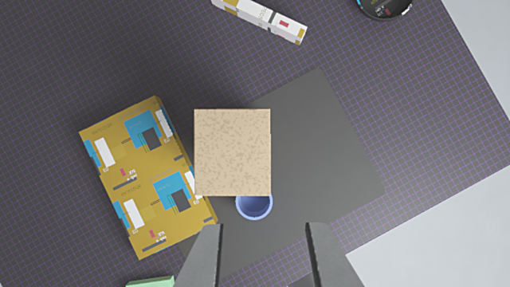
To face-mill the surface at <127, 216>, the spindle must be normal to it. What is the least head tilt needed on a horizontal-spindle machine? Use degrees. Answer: 90 deg
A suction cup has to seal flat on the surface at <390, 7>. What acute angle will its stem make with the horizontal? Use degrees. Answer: 89 deg
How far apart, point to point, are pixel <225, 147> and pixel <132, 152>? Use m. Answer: 0.274 m
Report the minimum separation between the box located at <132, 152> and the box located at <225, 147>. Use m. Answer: 0.037 m
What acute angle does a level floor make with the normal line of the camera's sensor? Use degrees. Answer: 88 deg
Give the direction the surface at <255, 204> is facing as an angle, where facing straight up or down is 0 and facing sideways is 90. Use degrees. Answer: 0 deg
